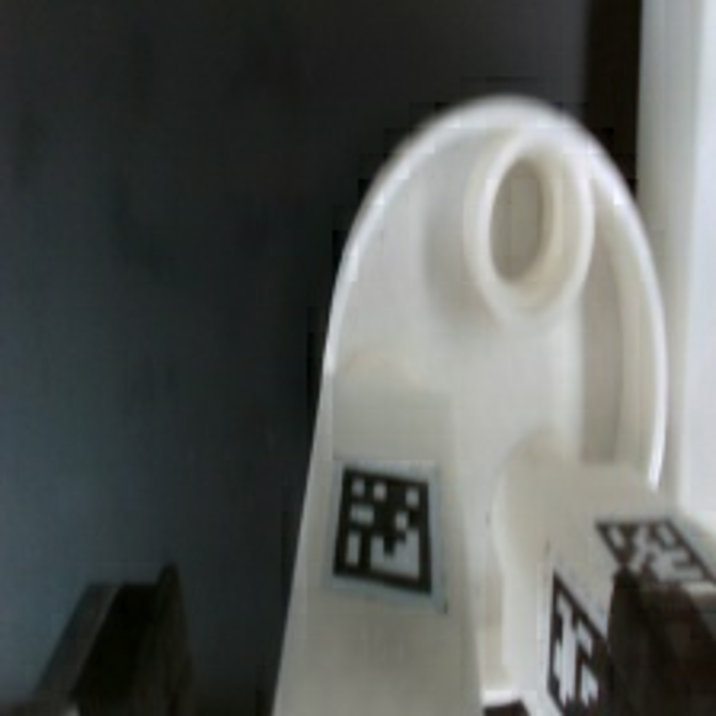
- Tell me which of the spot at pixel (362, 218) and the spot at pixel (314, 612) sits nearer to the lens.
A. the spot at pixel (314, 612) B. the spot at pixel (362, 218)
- A
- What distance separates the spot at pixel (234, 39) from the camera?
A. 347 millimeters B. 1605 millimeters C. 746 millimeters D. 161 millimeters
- D
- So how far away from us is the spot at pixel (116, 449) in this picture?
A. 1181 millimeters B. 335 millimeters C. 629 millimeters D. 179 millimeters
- D
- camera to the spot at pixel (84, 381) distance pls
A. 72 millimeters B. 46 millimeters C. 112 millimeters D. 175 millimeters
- D
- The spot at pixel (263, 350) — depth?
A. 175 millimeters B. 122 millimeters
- A
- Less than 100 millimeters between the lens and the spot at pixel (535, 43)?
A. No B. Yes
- A
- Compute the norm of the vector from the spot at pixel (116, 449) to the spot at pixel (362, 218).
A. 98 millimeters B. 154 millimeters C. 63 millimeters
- A
